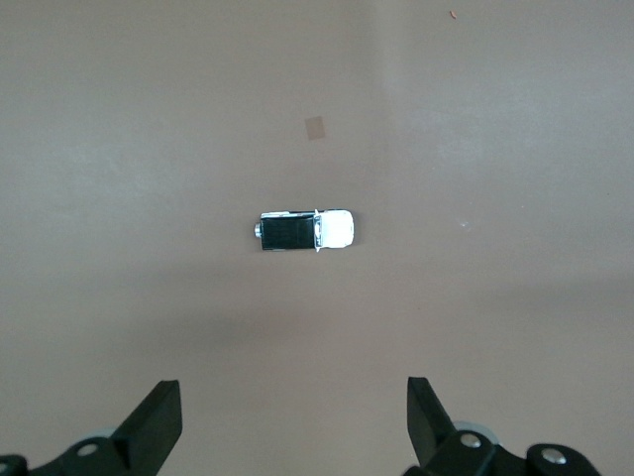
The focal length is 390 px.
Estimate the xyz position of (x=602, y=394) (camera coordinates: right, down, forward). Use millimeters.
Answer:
(411, 221, 554)

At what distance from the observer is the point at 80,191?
1.825ft

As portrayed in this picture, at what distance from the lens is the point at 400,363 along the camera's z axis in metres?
0.565

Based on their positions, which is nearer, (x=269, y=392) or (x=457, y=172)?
(x=457, y=172)

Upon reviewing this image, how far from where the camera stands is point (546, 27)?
49.4cm

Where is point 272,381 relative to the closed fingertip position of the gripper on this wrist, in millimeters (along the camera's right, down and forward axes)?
(-61, 148, 416)

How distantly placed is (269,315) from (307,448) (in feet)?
0.721

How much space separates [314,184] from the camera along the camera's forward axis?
0.538 metres

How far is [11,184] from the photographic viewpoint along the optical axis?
56.0 cm

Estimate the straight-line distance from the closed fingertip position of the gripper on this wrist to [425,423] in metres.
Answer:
0.062

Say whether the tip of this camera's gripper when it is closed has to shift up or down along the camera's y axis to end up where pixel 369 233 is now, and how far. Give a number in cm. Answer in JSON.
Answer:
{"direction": "up", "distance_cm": 7.5}

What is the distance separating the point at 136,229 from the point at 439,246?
0.438 meters

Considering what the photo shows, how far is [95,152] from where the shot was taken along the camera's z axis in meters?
0.547

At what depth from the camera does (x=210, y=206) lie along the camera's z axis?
21.65 inches

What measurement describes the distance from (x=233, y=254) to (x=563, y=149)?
1.565 feet

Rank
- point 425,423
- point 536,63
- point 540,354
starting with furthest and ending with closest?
point 540,354
point 536,63
point 425,423

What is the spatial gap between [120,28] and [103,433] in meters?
0.609

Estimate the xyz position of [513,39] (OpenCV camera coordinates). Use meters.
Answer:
(0.253, -0.266, 0.498)

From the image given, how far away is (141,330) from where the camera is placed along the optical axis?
58.0 centimetres

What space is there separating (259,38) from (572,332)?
601 mm

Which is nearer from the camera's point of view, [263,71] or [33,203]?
[263,71]

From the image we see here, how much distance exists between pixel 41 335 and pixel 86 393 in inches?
4.47

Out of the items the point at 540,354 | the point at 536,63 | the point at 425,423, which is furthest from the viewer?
the point at 540,354

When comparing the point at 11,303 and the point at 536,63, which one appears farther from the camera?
the point at 11,303

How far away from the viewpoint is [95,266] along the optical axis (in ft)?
1.871

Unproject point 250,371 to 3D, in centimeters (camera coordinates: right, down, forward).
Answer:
(-10.6, 19.5, 58.0)

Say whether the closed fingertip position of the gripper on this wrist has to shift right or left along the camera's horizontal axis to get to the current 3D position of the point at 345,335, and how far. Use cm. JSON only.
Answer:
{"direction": "right", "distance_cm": 4.7}
